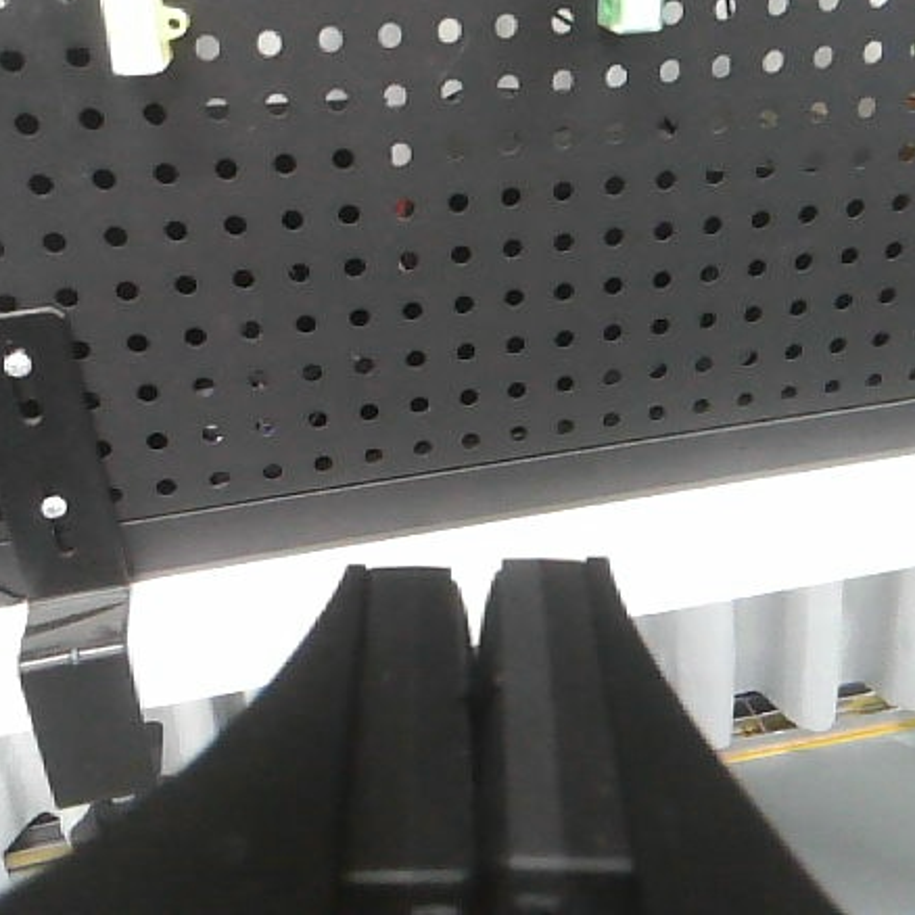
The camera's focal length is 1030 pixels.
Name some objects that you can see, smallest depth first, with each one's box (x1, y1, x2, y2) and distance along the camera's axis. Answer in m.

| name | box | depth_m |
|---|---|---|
| white metal bar | [637, 604, 737, 750] | 1.290 |
| white metal bar | [762, 583, 842, 731] | 1.317 |

